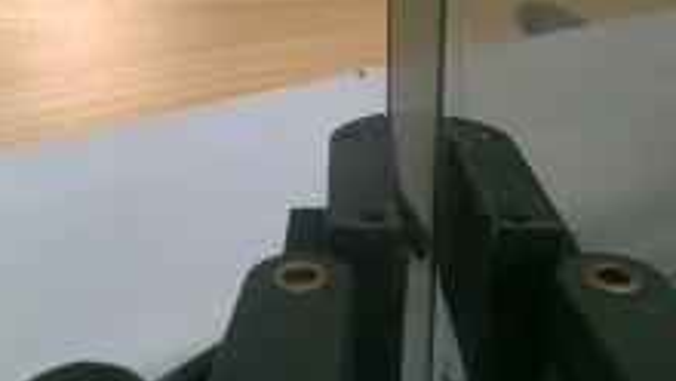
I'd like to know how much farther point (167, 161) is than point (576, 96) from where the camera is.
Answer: 4.0 cm.
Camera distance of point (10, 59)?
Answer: 22.4 cm.
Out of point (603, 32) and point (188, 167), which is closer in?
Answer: Point (603, 32).
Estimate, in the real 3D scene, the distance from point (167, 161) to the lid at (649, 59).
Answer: 13.2 cm.
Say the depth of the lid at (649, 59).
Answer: 16.1 cm.
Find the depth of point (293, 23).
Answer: 28.3 cm.
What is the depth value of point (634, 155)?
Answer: 17.0 cm.
